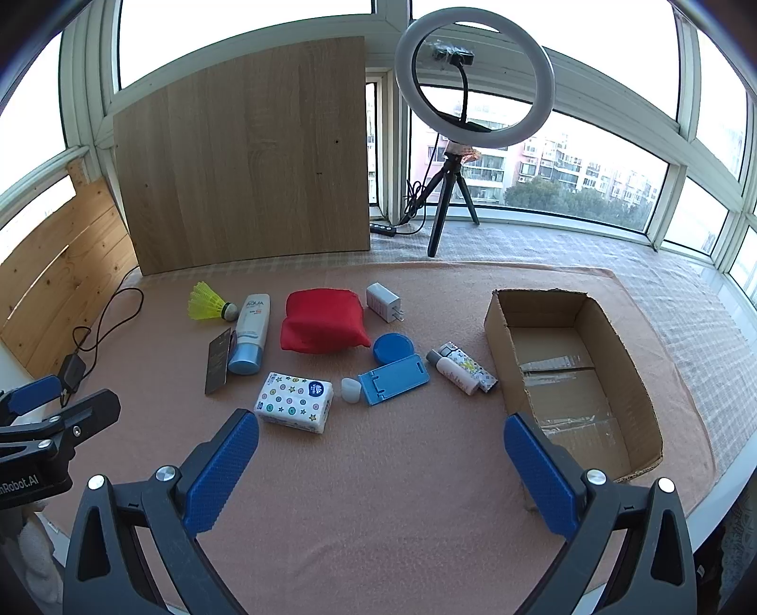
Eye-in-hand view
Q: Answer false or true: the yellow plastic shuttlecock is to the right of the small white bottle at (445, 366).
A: false
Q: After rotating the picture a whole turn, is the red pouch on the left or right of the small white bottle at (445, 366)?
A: left
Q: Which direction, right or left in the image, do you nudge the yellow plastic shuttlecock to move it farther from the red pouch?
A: left
